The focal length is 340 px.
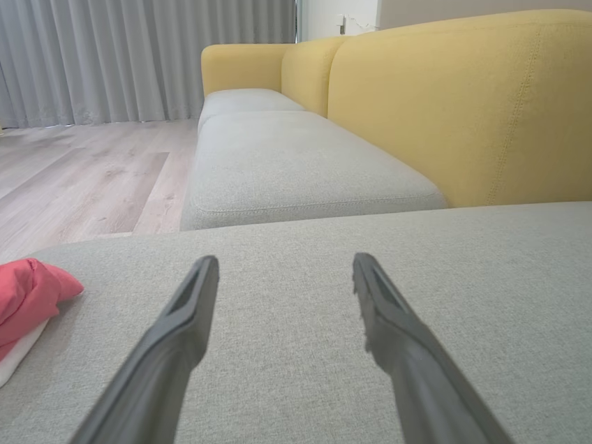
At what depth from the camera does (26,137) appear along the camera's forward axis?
2.875m

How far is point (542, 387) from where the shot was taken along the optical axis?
24.5 centimetres

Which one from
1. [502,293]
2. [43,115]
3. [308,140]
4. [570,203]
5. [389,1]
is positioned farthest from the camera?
[43,115]

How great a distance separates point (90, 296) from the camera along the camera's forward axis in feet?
1.115

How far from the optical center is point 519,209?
21.79 inches

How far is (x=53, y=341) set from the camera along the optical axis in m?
0.283

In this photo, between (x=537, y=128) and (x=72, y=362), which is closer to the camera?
(x=72, y=362)

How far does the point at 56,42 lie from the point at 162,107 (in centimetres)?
108.8

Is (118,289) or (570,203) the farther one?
(570,203)

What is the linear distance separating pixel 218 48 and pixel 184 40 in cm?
89.6

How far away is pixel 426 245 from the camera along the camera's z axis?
16.58 inches

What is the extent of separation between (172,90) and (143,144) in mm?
1165

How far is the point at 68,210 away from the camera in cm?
146.1

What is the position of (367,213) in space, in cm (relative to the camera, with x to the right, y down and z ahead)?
(14.6, -1.6, 70.3)

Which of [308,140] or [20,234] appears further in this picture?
[20,234]

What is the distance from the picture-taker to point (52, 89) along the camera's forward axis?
10.631 ft

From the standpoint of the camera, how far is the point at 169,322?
0.075 m

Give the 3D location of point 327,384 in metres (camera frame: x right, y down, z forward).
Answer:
(0.023, 0.119, 0.245)

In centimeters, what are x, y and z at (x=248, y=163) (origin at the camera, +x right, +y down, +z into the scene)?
(-11.4, -14.0, 81.4)

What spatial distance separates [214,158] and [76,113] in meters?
3.313

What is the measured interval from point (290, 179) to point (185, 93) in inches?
128.10

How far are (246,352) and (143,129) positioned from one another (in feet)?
10.736

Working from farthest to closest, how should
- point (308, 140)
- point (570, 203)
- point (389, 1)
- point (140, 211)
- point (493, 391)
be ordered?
point (389, 1), point (140, 211), point (308, 140), point (570, 203), point (493, 391)
